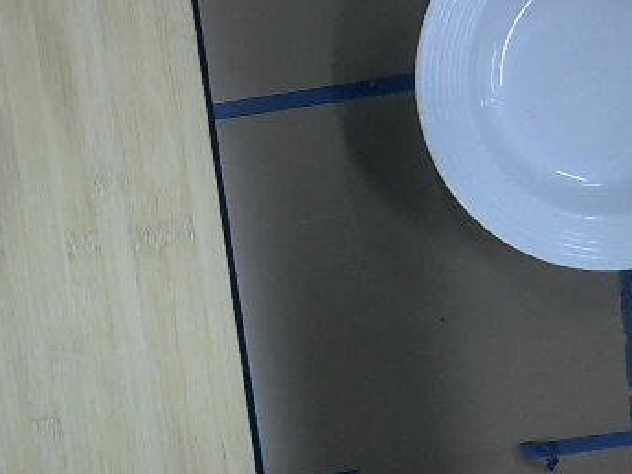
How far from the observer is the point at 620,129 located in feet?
1.726

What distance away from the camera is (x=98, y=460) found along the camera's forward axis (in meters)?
0.516

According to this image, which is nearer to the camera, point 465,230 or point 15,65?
point 15,65

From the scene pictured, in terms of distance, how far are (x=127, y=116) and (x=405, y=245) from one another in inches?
7.25

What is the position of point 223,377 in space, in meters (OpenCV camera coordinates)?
(-0.057, 0.086, 0.519)

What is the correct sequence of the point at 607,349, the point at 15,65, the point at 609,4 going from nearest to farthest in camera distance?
the point at 15,65 → the point at 609,4 → the point at 607,349

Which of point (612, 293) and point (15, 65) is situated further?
point (612, 293)

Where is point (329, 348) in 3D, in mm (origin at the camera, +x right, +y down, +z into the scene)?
(8, 68, 529)

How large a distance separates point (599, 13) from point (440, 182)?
0.133m

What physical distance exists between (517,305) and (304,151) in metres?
0.162

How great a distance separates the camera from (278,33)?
1.643 ft

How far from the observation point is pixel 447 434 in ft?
1.784

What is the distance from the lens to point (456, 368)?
1.768 ft

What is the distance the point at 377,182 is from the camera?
20.44 inches

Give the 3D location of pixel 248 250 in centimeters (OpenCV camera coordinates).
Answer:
(-4.1, 0.8, 51.5)

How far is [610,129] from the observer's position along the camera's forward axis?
1.724 ft

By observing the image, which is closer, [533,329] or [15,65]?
[15,65]

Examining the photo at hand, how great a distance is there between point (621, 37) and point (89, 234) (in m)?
0.335

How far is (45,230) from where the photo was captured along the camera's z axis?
495 millimetres

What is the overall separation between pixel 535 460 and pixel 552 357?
6.6cm

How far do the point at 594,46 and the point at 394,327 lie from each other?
0.667ft

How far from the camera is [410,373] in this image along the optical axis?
53.6cm

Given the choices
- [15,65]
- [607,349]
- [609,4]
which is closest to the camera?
[15,65]
